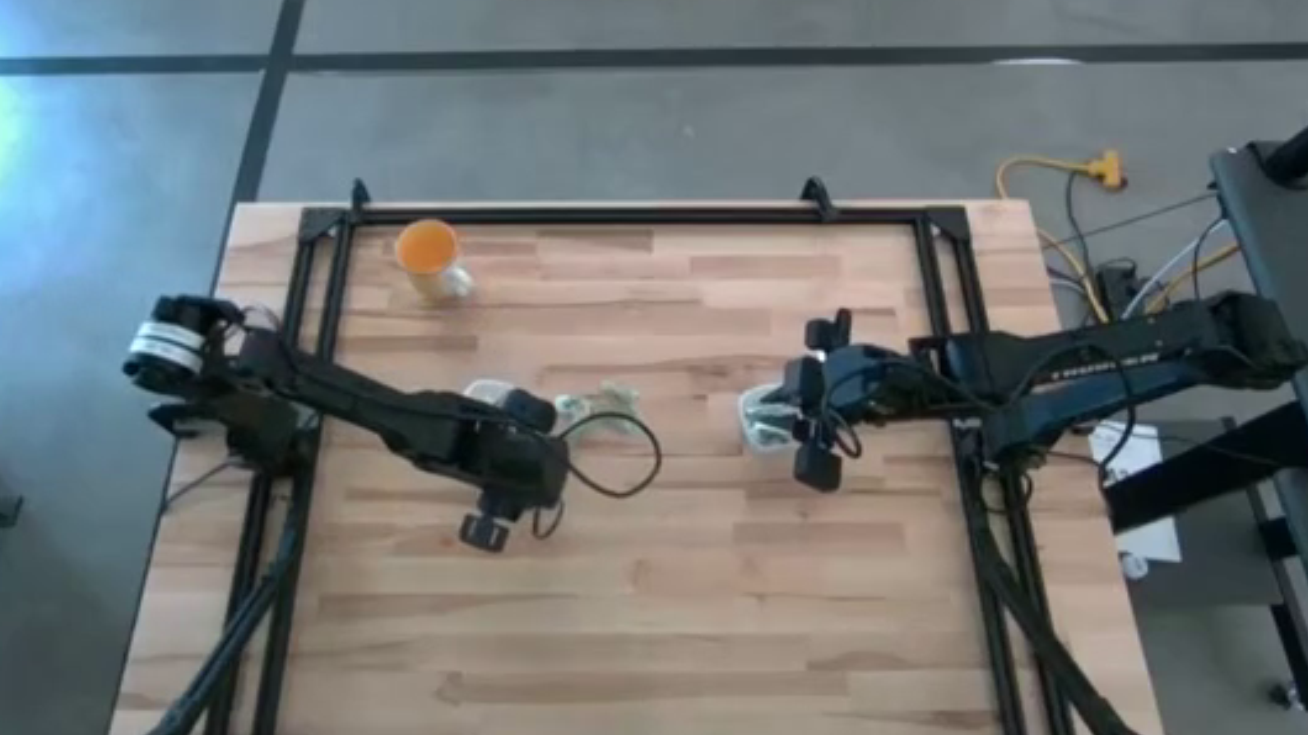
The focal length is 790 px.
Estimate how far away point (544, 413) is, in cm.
93.8
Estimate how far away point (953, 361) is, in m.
0.751
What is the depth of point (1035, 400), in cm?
88.6
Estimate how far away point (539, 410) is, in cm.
93.8
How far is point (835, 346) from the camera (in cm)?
88.4
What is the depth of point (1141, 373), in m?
0.793
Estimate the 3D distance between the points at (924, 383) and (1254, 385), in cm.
29.2
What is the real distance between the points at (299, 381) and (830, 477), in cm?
53.7
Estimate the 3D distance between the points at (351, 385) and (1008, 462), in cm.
73.1
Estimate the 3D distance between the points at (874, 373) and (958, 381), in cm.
8.5
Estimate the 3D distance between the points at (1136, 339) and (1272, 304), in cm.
13.9
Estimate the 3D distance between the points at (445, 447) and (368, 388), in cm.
9.3
